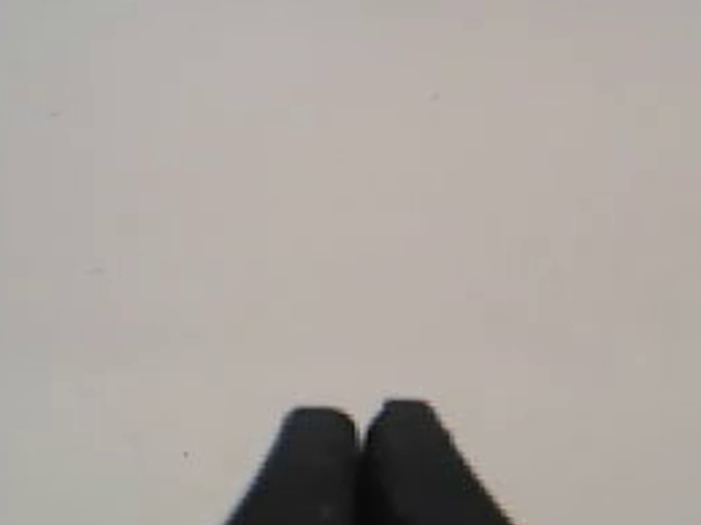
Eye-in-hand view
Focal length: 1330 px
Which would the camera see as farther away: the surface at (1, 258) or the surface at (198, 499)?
the surface at (1, 258)
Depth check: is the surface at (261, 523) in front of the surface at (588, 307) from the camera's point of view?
yep
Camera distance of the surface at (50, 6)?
65.5 centimeters
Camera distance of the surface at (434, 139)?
55.3 centimeters
